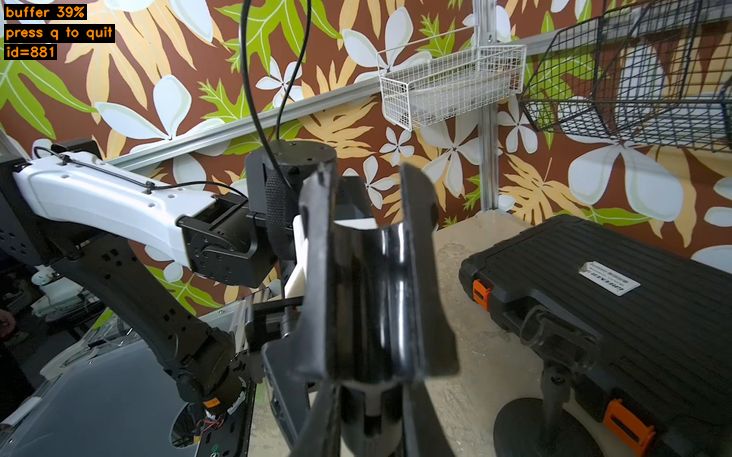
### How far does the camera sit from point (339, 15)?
approx. 54.3cm

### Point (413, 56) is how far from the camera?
approx. 61.3cm

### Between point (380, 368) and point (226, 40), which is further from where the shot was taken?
point (226, 40)

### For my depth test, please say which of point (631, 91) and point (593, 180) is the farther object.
point (593, 180)

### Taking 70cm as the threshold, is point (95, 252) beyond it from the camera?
no

